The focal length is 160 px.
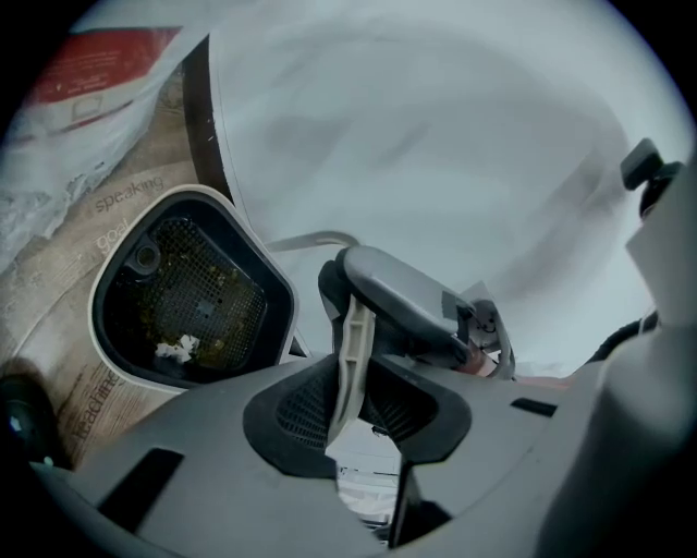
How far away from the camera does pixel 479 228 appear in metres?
0.21

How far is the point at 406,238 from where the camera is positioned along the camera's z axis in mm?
241

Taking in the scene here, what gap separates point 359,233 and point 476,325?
0.639ft

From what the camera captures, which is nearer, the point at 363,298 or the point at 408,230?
the point at 363,298

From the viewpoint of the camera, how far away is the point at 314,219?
248 millimetres

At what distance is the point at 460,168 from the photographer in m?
0.17

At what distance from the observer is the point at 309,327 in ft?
1.37

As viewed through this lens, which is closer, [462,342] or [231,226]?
[462,342]

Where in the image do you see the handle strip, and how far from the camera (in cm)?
(351,350), 9.5 cm

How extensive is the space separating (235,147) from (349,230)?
0.772 ft

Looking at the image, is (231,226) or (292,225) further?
(292,225)

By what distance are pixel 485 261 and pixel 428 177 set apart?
0.17 meters

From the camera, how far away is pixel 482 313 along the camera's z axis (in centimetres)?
11.4

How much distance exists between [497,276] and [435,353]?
256 millimetres

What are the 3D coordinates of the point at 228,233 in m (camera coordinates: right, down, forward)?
(-0.142, -0.052, 0.163)

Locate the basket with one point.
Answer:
(186, 289)

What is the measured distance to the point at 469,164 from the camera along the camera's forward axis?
16.6cm

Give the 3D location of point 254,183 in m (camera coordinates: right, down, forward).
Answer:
(-0.155, -0.154, 0.224)

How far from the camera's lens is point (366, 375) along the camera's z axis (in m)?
0.09
